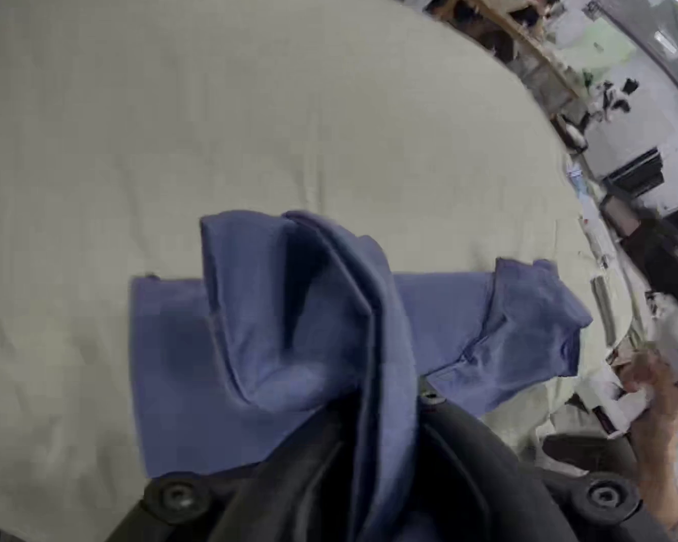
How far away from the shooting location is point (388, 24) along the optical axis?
48.4 cm

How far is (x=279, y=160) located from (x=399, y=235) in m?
0.127

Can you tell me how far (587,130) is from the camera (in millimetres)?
2680

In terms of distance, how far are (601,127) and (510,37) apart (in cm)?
291.5

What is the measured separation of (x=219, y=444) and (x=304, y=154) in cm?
23.4

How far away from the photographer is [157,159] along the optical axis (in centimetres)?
18.7

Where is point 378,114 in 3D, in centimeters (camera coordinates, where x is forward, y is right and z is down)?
(31.6, 4.3, -19.1)

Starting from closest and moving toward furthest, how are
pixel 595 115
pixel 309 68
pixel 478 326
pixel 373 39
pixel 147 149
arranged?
pixel 147 149 → pixel 478 326 → pixel 309 68 → pixel 373 39 → pixel 595 115

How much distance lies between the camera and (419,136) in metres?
0.338

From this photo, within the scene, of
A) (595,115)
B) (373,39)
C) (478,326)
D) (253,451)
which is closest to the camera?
(253,451)

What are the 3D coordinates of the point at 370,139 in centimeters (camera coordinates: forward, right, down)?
(29.3, 3.1, -14.4)

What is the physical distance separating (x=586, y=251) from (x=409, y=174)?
1.759 ft

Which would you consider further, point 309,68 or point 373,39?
point 373,39

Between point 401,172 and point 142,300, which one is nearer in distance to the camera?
point 142,300

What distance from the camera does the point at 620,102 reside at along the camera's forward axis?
1.950m

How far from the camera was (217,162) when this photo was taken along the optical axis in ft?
0.681

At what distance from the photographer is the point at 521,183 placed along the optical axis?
1.429 feet

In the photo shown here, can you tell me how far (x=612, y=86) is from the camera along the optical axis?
200.5cm

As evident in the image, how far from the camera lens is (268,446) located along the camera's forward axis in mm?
137

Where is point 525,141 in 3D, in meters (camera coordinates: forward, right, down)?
(0.551, 0.443, -0.314)

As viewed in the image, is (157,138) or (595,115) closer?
(157,138)

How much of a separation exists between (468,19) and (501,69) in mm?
1212

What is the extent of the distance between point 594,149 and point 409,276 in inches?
201.54
